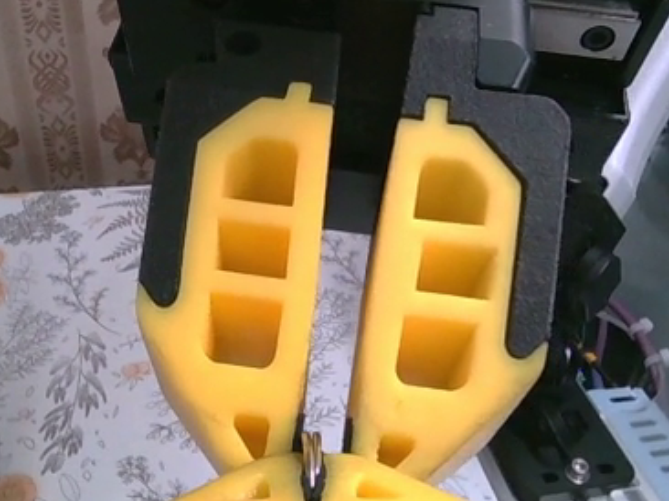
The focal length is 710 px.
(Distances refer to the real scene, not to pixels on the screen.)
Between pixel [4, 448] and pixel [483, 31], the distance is 380mm.
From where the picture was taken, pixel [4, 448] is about 394mm away.
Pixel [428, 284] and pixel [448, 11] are 44mm apart.
